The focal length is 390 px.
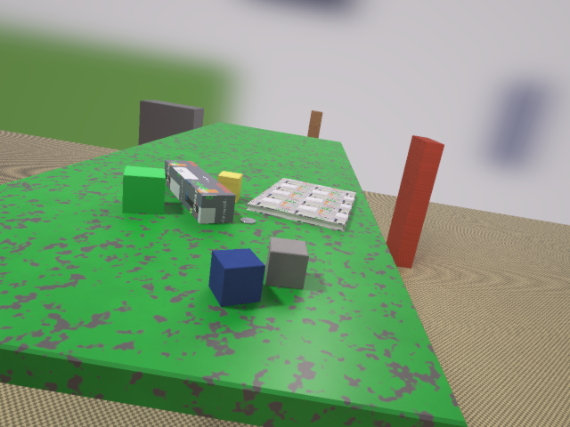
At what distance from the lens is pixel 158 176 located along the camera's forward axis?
0.490 m

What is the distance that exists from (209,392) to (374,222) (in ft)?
1.368

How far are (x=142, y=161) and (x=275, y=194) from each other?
0.964 feet

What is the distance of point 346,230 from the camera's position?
0.548 meters

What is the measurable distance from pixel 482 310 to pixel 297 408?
244.4 centimetres

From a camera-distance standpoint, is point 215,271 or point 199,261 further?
point 199,261

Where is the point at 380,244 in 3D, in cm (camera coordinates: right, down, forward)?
(12.7, 4.1, 51.7)

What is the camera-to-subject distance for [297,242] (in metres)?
0.383

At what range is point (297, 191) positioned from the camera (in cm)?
67.5

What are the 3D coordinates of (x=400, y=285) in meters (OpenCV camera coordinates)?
(0.121, 0.075, 0.407)

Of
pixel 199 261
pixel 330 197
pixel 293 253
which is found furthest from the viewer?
pixel 330 197

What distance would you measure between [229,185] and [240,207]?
1.50 inches

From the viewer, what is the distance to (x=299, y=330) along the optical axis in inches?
12.00

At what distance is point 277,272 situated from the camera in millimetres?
361

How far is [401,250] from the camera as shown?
275.0cm

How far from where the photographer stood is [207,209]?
488 mm

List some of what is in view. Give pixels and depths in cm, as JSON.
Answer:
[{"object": "cube", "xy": [236, 277], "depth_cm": 31.7}, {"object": "book", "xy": [305, 204], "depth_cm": 60.9}, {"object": "block", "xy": [143, 190], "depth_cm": 48.7}, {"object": "box", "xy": [199, 192], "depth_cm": 48.7}]

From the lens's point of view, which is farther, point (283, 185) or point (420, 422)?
point (283, 185)
